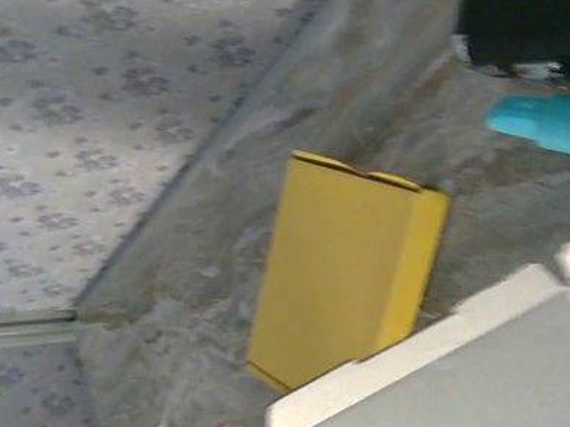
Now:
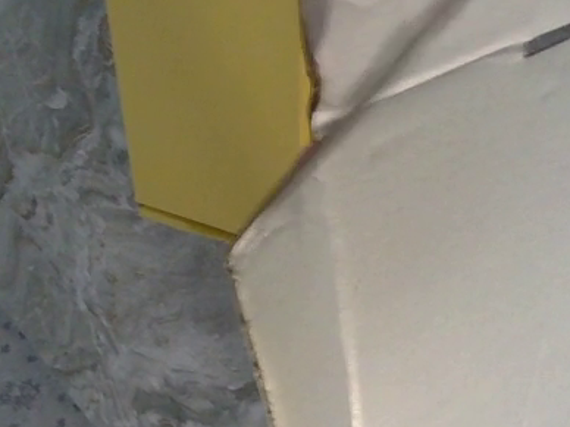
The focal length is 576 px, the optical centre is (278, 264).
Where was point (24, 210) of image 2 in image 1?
[148, 336]
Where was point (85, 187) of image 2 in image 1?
[205, 335]
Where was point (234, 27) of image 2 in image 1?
[351, 273]
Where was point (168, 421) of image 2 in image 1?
out of view
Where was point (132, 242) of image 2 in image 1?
[226, 385]
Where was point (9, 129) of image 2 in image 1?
[164, 278]
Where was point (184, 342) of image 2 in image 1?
out of view
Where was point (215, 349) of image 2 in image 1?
out of view
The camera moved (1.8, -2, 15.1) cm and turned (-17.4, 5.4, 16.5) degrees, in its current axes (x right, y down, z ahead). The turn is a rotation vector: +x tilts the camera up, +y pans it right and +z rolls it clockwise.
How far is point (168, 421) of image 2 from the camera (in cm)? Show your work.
Same point in image 1: out of view, so can't triangulate
Depth ~ 56.0 cm
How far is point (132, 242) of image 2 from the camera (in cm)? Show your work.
Same point in image 1: (226, 385)
Lens distortion: small
Without the rotation = (226, 385) rotated by (17.4, -5.4, -16.5) degrees = (184, 228)
Disparity in x = 184 - 132 = 52 px
Pixels from centre = 184 - 278 = -94 px
Depth = (focal length * move right - pixels from centre * move ahead) / disparity = (576 * 1.8 - (-94) * 15.1) / 52 = (1036.8 - (-1419.4)) / 52 = 2456.2 / 52 = 47.2 cm
